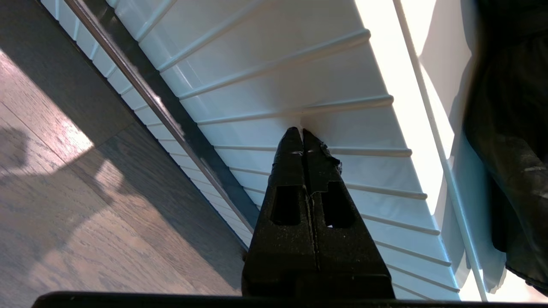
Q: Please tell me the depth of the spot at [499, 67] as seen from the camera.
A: 11.9 centimetres
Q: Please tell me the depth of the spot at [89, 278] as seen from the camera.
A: 39.2 centimetres
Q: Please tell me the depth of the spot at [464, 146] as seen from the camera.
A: 12.4 centimetres
